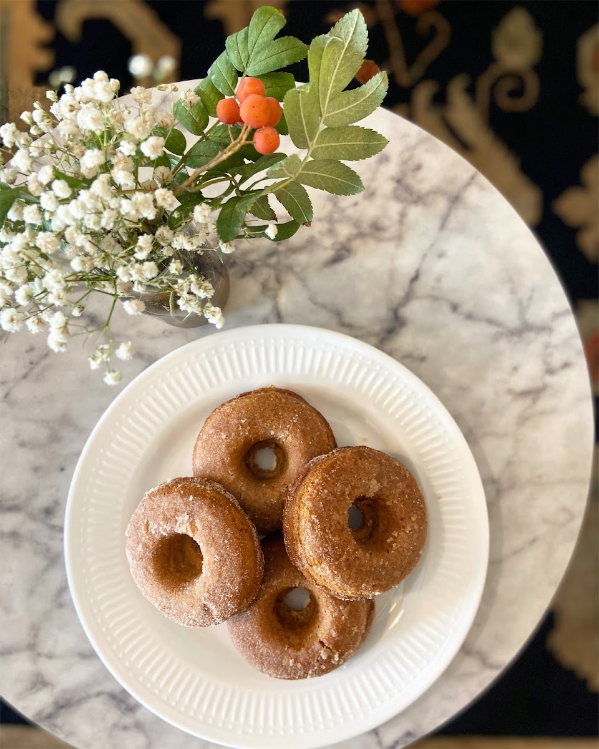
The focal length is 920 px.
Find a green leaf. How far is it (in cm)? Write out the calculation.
Position in the image: (347, 48)
Endpoints: (338, 90), (356, 9)
Apparent span = sqrt((356 - 338)^2 + (90 - 9)^2) = 83 px
Real span: about 3.4 cm
Distance = focal length * real span / apparent span = 920 * 3.4 / 83 = 37.7 cm
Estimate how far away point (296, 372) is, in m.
0.552
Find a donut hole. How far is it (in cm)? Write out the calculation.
Position in the image: (177, 560)
Endpoints: (167, 587), (186, 535)
Apparent span = sqrt((186 - 167)^2 + (587 - 535)^2) = 55 px
Real span: about 3.2 cm
Distance = focal length * real span / apparent span = 920 * 3.2 / 55 = 53.5 cm
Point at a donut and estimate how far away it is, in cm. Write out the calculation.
Position in the image: (375, 530)
Endpoints: (353, 448), (356, 598)
Apparent span = sqrt((356 - 353)^2 + (598 - 448)^2) = 150 px
Real span: about 8.3 cm
Distance = focal length * real span / apparent span = 920 * 8.3 / 150 = 50.9 cm
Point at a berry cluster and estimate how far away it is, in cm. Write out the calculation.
Position in the image: (253, 113)
Endpoints: (237, 86), (277, 147)
Apparent span = sqrt((277 - 237)^2 + (147 - 86)^2) = 73 px
Real span: about 3.0 cm
Distance = focal length * real span / apparent span = 920 * 3.0 / 73 = 37.8 cm
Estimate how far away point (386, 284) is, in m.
0.571
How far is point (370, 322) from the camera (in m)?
0.572
